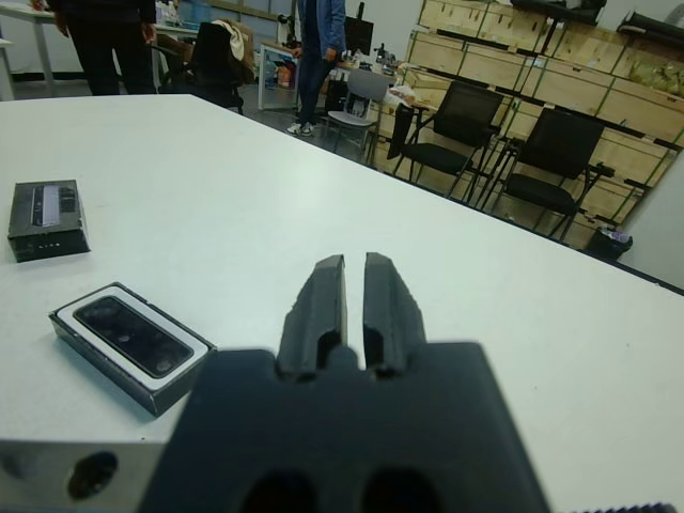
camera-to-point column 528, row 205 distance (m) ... 2.39
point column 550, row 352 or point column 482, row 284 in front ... point column 550, row 352
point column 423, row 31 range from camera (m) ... 2.54
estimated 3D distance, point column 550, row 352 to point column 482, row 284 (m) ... 0.11
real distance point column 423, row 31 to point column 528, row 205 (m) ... 1.63
